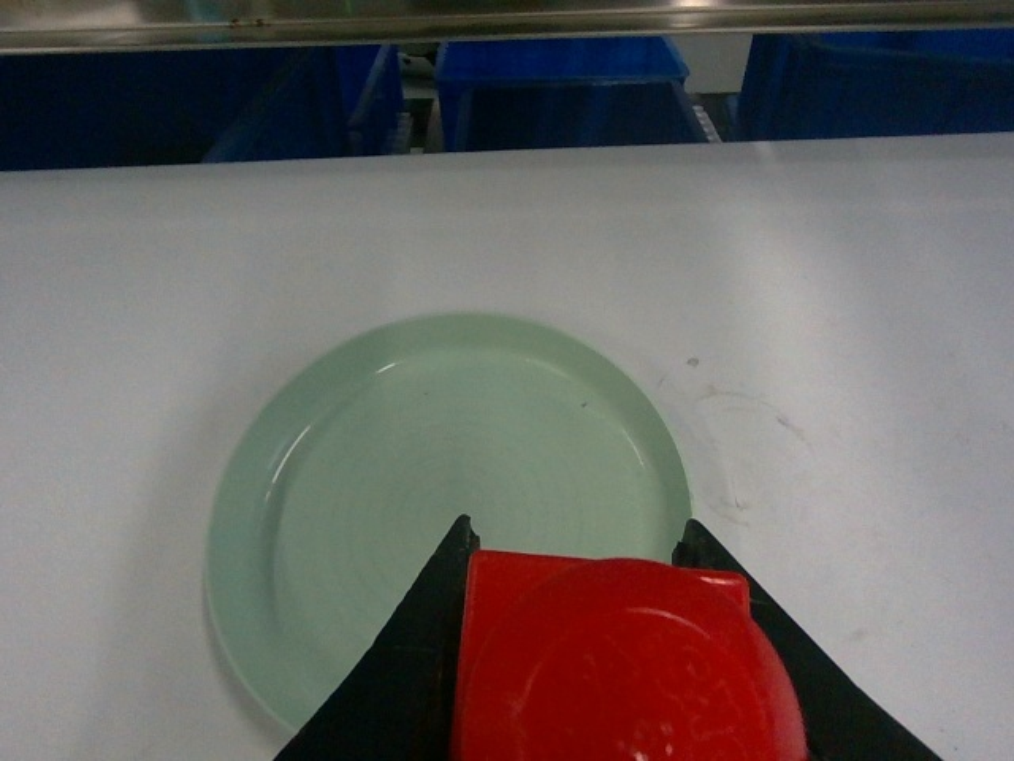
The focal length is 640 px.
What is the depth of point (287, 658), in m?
0.222
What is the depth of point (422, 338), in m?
0.298
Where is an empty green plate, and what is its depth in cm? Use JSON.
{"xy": [452, 476], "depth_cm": 26.7}
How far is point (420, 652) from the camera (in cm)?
6.9
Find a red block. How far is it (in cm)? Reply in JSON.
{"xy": [610, 658], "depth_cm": 5.8}
